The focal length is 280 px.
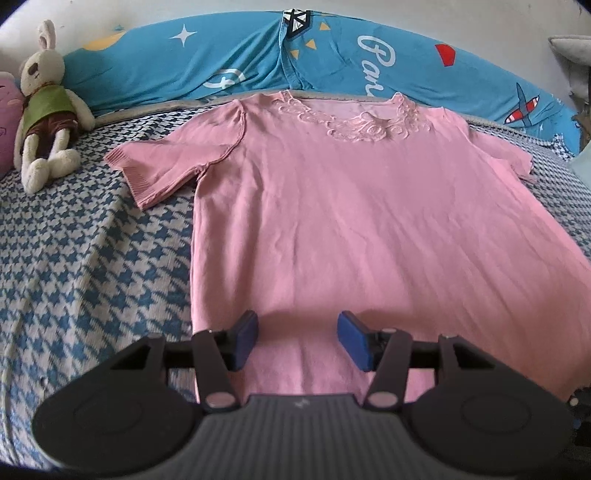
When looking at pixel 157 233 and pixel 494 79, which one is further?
pixel 494 79

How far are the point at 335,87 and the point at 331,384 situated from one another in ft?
1.612

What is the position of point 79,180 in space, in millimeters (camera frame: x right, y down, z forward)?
(-282, -90, 264)

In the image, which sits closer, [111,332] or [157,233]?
[111,332]

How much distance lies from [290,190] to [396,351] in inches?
7.76

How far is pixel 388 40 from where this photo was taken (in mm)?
413

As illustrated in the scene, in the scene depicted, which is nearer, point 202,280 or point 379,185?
point 202,280

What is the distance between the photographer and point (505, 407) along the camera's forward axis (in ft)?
0.151

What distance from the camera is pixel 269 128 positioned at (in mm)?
331

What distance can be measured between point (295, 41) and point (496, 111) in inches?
20.42

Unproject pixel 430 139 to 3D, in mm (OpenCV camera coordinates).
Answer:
(195, -168, 364)

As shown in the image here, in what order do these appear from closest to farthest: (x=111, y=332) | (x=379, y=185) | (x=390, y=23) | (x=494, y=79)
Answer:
(x=111, y=332) < (x=379, y=185) < (x=390, y=23) < (x=494, y=79)

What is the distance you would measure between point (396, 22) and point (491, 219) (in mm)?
484

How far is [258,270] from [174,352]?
4.27 inches

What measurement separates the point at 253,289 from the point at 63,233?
214 millimetres

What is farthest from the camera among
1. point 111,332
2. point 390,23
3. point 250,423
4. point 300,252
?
point 390,23

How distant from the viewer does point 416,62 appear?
43.9 centimetres

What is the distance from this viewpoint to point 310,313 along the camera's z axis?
17.2 centimetres

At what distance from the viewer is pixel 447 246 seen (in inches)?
8.67

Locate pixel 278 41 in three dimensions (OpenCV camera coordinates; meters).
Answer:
(-0.039, -0.371, 0.390)

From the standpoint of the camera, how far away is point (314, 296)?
0.181 m

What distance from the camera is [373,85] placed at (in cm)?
46.1

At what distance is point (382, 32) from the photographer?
0.404 metres
